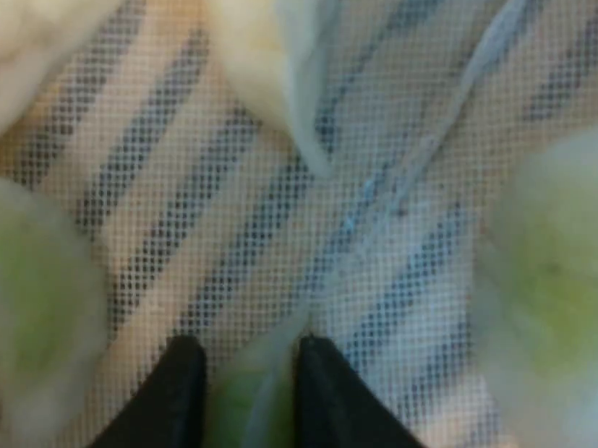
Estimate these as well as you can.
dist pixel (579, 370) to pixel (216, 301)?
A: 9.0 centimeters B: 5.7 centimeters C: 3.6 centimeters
B
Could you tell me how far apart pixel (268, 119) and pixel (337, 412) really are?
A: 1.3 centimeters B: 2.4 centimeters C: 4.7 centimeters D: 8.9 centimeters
C
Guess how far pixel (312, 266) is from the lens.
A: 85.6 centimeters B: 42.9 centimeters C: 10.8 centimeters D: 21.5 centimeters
C
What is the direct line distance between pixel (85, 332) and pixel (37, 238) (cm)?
1.7 centimeters
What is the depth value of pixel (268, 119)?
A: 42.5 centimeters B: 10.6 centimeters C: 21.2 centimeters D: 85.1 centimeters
B
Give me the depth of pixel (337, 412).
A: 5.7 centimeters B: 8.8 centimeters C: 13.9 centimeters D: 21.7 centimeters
B
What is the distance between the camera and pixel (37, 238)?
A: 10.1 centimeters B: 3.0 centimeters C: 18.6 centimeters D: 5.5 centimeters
A
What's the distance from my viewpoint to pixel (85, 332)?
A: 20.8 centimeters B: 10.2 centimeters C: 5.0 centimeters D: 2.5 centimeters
B
